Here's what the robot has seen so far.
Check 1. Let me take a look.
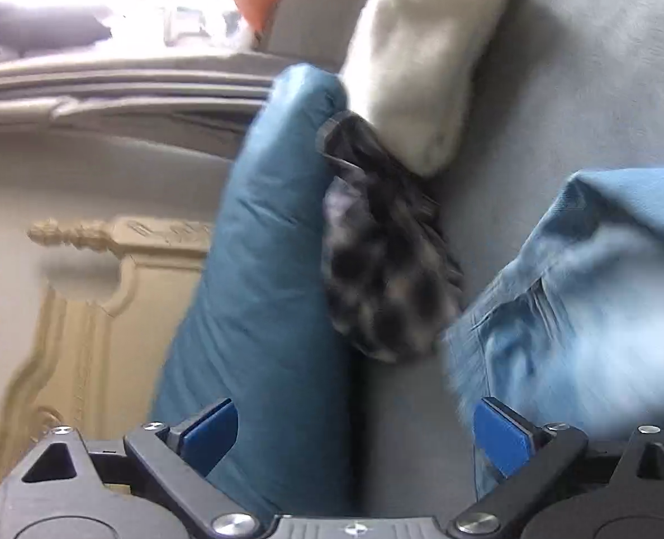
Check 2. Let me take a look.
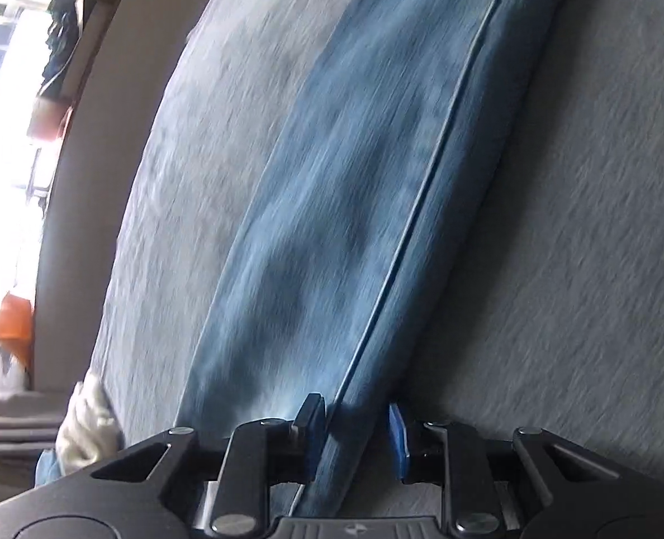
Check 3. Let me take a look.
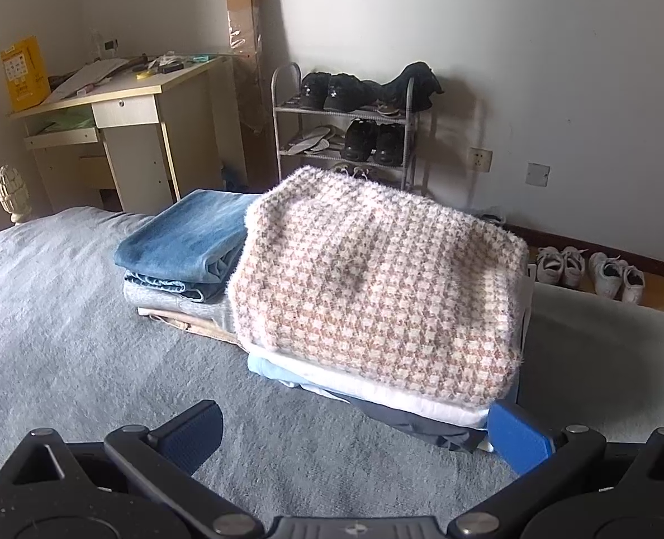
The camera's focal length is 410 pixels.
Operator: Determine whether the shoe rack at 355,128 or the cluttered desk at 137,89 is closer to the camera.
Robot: the cluttered desk
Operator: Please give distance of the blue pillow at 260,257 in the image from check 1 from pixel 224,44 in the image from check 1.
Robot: about 1087 millimetres
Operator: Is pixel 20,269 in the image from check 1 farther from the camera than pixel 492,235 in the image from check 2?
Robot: yes
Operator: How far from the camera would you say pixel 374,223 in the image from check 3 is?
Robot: about 429 millimetres
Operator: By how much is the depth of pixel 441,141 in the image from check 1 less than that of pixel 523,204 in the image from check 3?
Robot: 1060 millimetres
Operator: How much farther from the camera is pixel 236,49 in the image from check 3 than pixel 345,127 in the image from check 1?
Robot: 857 millimetres
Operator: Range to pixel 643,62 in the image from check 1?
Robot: about 181 millimetres
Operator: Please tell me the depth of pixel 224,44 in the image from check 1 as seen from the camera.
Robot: about 1241 millimetres
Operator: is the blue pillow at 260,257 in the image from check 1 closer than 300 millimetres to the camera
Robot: no
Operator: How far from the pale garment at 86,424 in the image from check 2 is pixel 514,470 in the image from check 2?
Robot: about 613 millimetres
